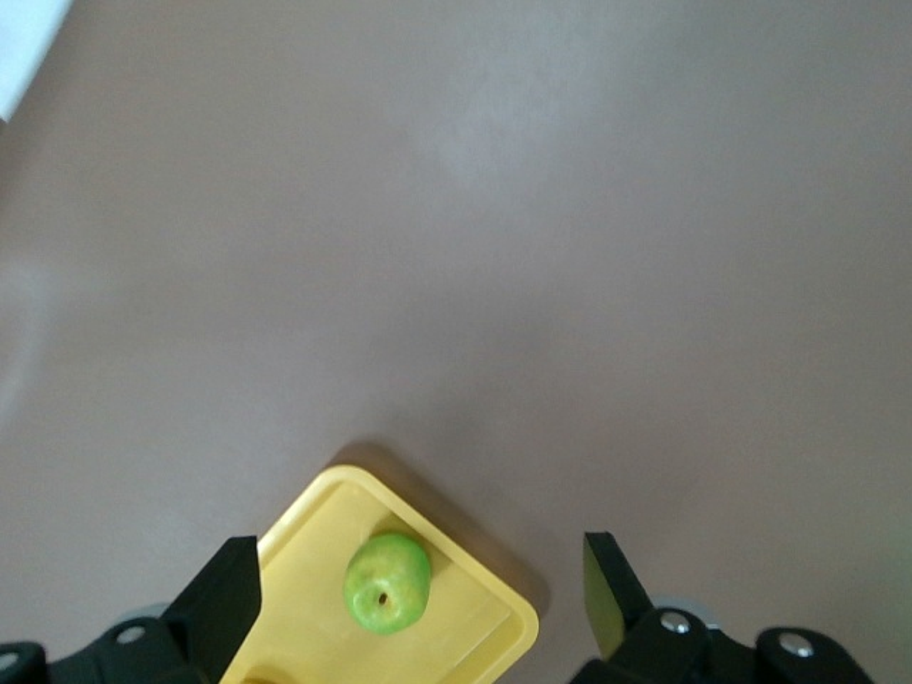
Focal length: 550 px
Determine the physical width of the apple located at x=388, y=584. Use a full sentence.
To fit around the apple located at x=388, y=584, the fingers should spread 75 millimetres.
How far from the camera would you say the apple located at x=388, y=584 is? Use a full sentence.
Measured from the camera, the apple located at x=388, y=584 is 471 millimetres away.
